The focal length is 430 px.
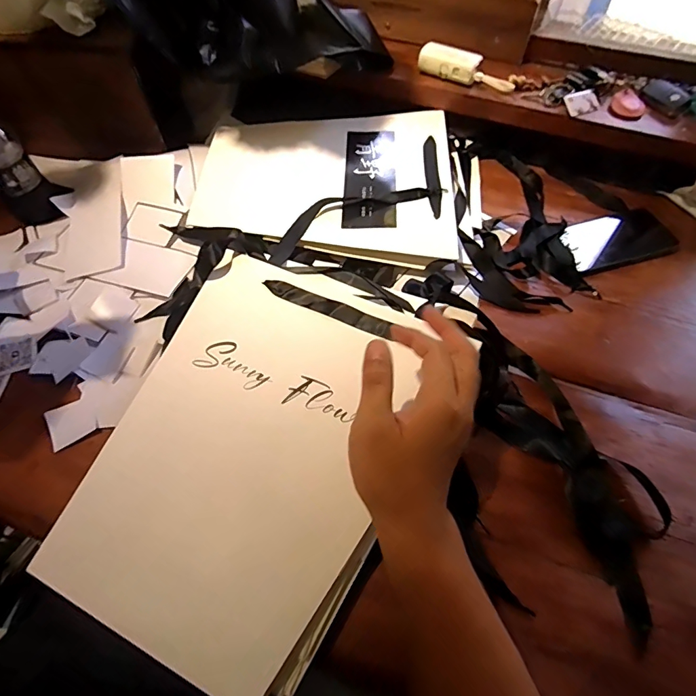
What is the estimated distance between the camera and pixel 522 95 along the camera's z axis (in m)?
0.624

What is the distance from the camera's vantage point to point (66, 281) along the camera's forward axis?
0.533 m

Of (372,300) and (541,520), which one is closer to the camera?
(541,520)

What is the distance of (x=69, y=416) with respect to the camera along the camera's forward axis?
44.2cm

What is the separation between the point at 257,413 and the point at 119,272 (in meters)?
0.283

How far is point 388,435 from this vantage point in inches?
11.36

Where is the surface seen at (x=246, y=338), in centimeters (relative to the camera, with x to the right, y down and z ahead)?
(-10.2, -1.0, 43.7)

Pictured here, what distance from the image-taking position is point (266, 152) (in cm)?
61.6

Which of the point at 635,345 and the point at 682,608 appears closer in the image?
the point at 682,608

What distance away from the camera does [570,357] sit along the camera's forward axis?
0.498 metres

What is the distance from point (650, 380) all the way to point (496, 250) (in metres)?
0.231

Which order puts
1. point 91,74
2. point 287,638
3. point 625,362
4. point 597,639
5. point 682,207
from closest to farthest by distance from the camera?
point 287,638 → point 597,639 → point 625,362 → point 91,74 → point 682,207

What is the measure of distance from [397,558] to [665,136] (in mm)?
654

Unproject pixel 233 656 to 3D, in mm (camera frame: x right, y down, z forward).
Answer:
(-83, 222, 311)

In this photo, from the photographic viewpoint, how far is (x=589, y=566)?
1.252ft

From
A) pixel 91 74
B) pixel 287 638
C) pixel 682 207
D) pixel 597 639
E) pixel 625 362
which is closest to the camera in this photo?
pixel 287 638

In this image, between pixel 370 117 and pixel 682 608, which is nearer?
pixel 682 608

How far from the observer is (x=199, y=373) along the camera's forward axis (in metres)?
0.418

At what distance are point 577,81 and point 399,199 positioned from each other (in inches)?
13.00

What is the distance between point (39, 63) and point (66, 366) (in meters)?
0.395

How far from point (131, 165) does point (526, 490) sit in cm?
63.4

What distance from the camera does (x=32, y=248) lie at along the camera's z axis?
564mm

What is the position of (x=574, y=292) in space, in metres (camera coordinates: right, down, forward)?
(0.283, -0.070, 0.542)
